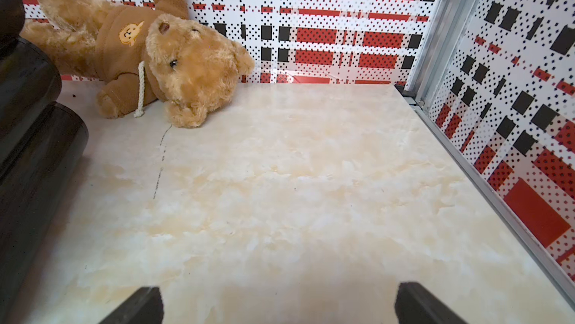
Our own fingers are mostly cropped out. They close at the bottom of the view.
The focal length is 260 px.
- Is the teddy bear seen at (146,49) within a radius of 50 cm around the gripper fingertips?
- Yes
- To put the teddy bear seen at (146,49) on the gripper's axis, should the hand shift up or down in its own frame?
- Up
